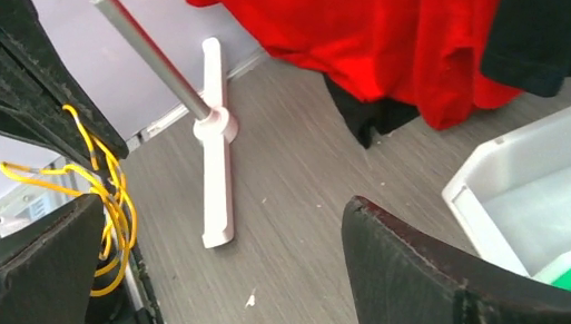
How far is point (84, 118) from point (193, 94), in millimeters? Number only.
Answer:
438
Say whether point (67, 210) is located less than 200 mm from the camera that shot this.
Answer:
Yep
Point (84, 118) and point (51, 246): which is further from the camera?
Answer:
point (84, 118)
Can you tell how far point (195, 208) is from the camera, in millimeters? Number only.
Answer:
611
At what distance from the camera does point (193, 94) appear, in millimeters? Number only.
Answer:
599
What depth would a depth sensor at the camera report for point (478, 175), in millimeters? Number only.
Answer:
454
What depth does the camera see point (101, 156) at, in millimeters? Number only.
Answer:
177
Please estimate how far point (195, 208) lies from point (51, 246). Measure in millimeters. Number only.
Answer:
516
